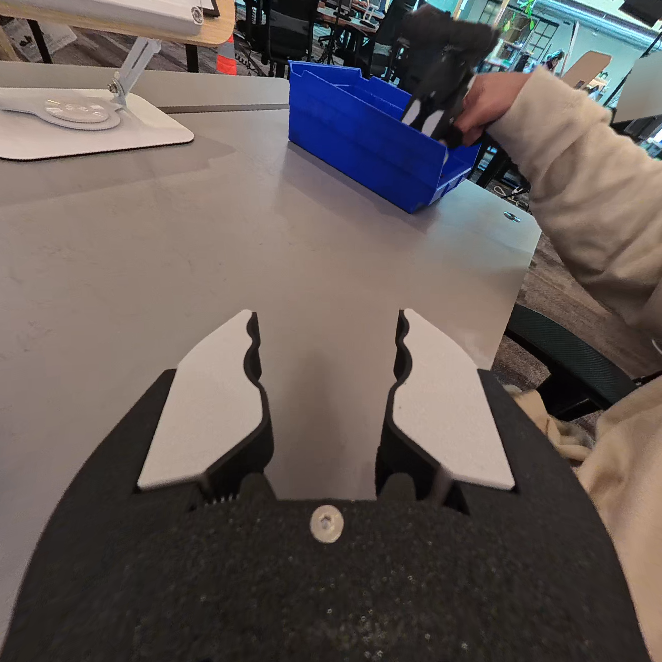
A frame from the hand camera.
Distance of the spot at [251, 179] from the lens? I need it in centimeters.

Approx. 37.9 centimeters.

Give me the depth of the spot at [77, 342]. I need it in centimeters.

Approx. 18.6 centimeters.

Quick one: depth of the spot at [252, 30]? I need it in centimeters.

Approx. 230.4 centimeters.

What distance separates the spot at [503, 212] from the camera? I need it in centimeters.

Approx. 56.8 centimeters.

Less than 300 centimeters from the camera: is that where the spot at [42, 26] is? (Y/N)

Y.

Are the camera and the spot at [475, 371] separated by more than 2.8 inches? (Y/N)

Y.

